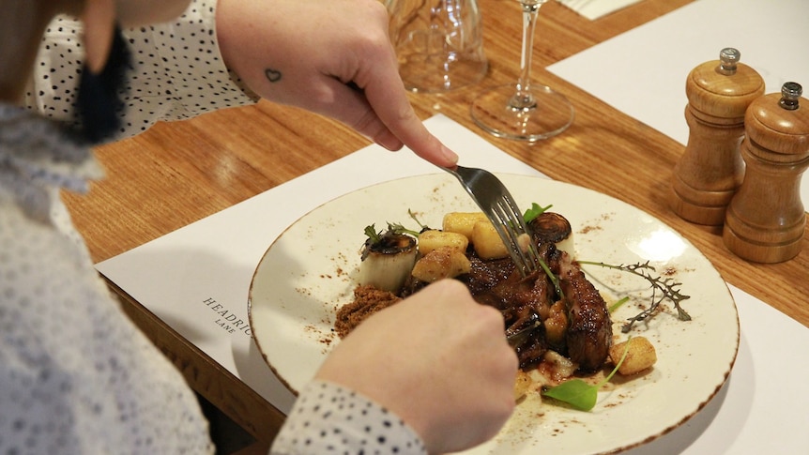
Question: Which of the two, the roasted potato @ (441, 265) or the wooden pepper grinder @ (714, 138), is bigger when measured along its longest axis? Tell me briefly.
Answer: The wooden pepper grinder.

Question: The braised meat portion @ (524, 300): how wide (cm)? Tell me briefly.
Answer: It measures about 8.2 cm.

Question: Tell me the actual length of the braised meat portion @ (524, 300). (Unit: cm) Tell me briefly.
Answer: I'd say 14.2 cm.

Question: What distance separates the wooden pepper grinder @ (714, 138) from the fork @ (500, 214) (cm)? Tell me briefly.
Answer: My estimate is 16.9 cm.

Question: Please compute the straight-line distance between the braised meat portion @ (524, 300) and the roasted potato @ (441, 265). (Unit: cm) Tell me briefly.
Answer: Around 5.1 cm, point to point.

